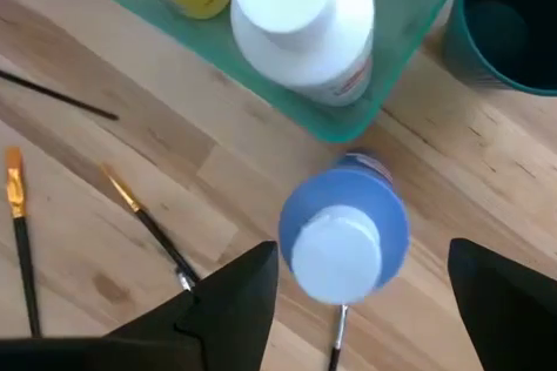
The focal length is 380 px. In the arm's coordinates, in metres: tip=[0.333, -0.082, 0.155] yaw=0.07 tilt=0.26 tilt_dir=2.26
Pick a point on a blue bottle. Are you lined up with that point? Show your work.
Blue bottle: at (344, 230)
Going straight down, the gripper lands at: (371, 247)
Gap right in the image ~ -0.008 m
Gap up in the image ~ 0.006 m
Image right, in the arm's axes = (cos(yaw), sin(yaw)) = (cos(0.07), sin(0.07)) = (0.998, 0.070)
Image up, in the arm's axes = (-sin(yaw), cos(yaw)) = (-0.070, 0.998)
Move = gap right * image right + gap up * image up = -0.008 * (0.998, 0.070) + 0.006 * (-0.070, 0.998) = (-0.008, 0.005) m
Goal = tip + move = (0.333, -0.082) + (-0.008, 0.005) = (0.325, -0.077) m
Distance to move = sqrt((-0.008)**2 + 0.005**2) = 0.009 m
Lined up (within 0.02 m)? 0.009 < 0.02, so yes
